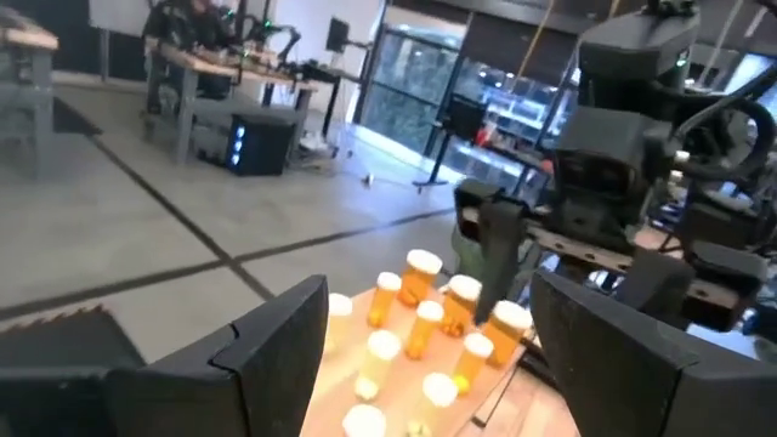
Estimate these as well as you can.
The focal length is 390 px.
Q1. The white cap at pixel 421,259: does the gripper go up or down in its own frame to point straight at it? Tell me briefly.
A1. You'd move down.

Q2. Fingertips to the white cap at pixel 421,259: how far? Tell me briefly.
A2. Around 40.2 cm to the white cap at pixel 421,259.

